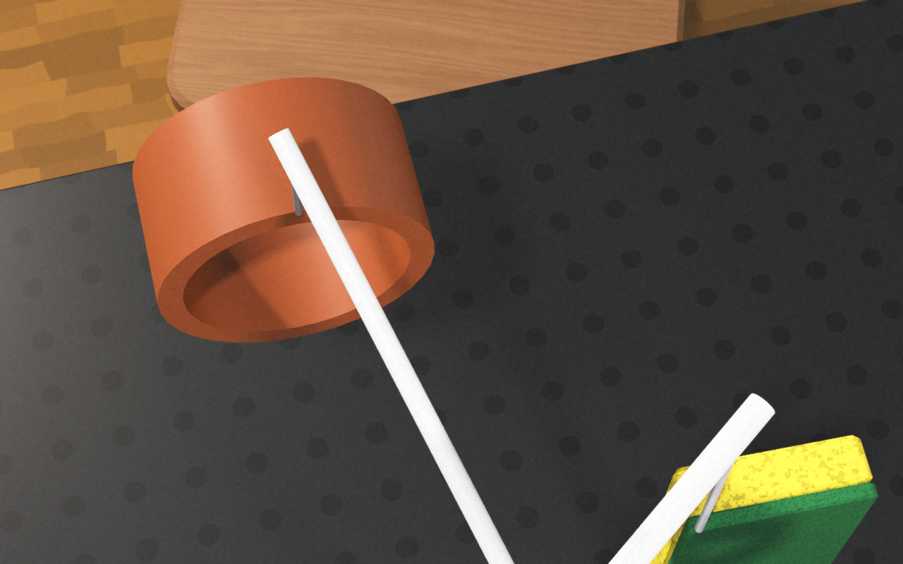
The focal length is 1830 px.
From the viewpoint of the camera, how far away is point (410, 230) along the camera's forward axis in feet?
1.934

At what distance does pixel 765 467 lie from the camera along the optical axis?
2.178ft

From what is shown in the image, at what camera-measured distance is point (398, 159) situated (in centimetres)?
59.3

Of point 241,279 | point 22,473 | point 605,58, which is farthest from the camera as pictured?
point 605,58

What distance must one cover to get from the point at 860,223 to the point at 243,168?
20.02 inches

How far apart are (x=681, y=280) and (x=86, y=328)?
1.029 ft

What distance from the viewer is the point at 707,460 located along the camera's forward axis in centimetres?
55.3

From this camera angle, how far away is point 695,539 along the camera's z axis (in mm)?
663

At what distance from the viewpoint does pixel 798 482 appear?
2.170ft

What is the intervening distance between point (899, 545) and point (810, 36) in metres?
0.300

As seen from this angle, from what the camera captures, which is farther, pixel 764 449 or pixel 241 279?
pixel 764 449

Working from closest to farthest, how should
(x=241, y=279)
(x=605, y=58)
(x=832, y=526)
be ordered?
(x=241, y=279), (x=832, y=526), (x=605, y=58)

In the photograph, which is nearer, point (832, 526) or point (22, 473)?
point (832, 526)

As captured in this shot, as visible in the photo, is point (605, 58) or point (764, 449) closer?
point (764, 449)

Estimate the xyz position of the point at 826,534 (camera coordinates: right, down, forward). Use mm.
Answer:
(142, 95, 693)

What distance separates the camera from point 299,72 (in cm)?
156.7

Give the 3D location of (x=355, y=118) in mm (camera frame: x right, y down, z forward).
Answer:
(-31, -52, 585)

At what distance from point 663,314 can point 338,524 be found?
0.204m

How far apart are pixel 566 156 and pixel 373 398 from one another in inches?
6.96

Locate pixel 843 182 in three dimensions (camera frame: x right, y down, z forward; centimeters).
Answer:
(21.4, -5.4, 99.9)

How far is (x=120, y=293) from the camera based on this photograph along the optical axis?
0.962 metres

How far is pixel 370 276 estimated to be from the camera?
63.2cm
